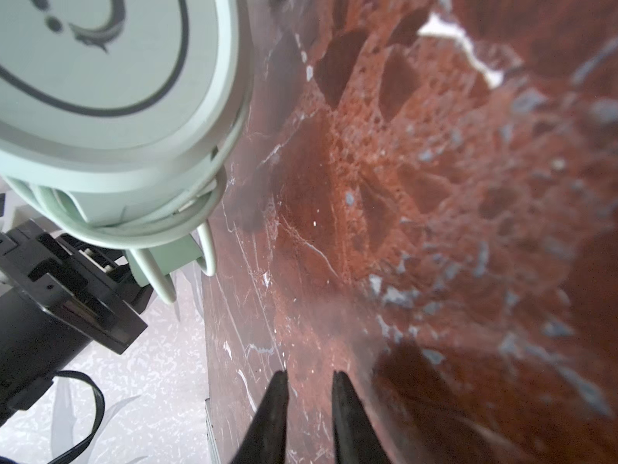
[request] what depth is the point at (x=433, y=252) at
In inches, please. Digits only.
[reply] 3
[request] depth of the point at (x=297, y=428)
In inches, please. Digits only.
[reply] 6
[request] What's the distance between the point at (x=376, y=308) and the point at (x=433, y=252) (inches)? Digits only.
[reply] 1
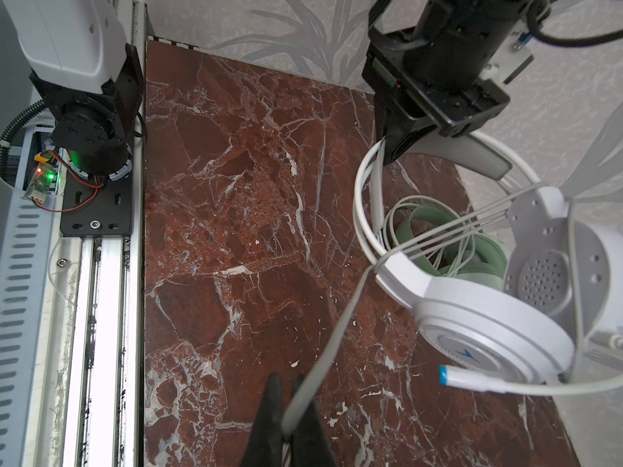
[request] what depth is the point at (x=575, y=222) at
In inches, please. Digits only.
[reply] 9
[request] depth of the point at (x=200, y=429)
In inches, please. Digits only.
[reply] 11
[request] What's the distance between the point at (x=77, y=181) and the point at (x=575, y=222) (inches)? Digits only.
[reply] 19
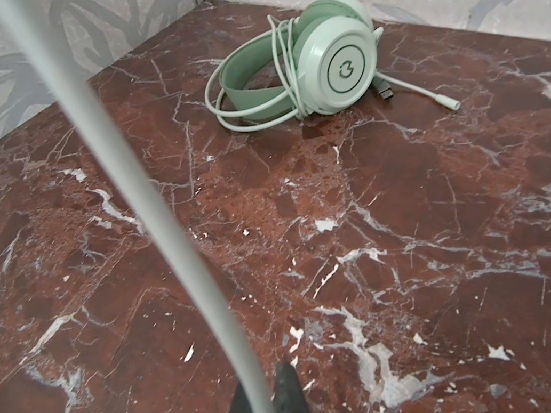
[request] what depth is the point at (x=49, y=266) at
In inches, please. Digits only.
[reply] 15
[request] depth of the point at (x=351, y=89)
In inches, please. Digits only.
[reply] 16
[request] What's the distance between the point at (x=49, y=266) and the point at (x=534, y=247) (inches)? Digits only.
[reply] 18
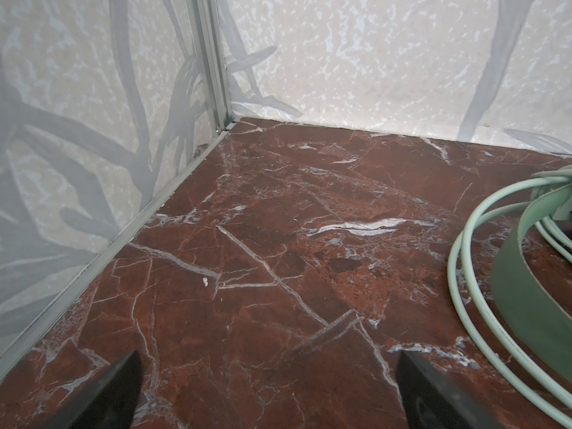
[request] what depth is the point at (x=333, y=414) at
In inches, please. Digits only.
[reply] 6
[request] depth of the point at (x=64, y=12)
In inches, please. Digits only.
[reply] 9
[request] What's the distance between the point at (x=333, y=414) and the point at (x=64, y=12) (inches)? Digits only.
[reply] 15
